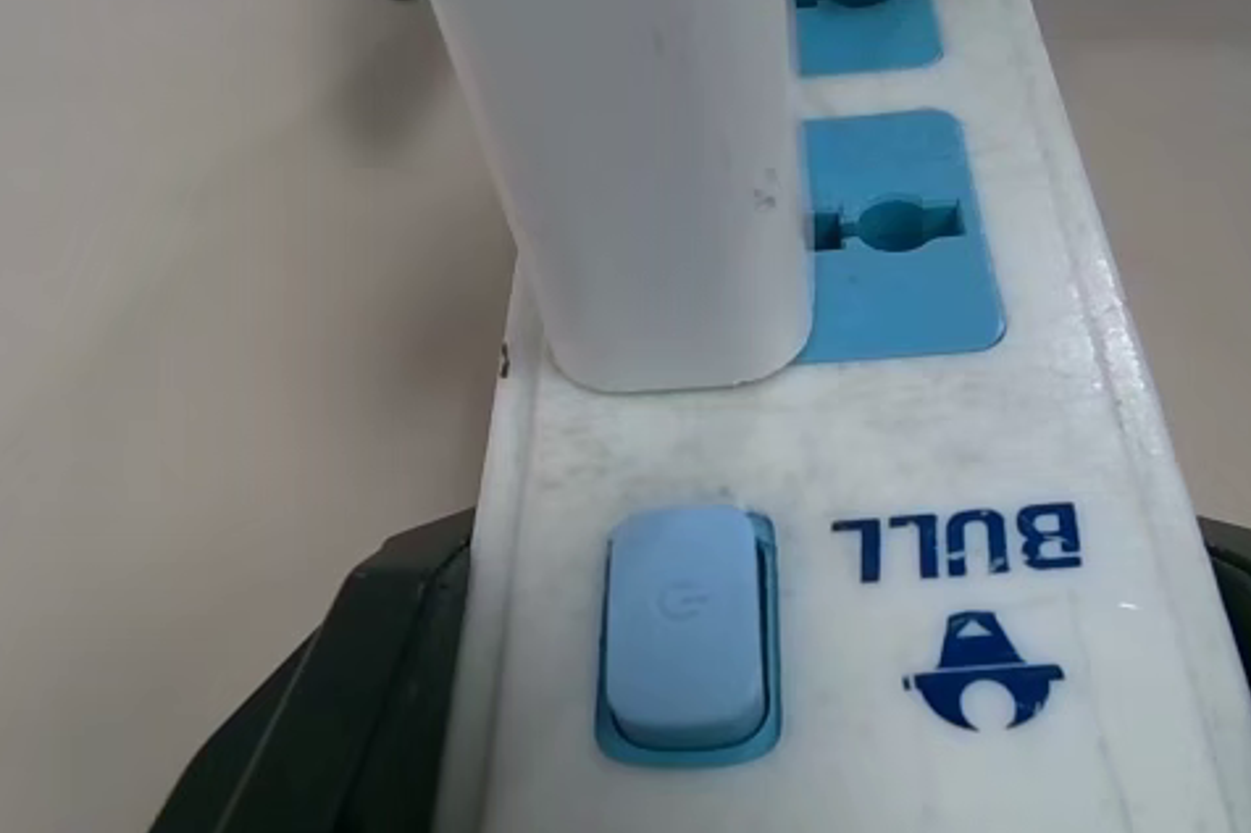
What's the physical length of the blue switch located at (692,568)? Round it. Answer: 0.02 metres
Could you estimate how far the blue switch located at (692,568) is from the camera? Round it. Answer: 0.08 metres
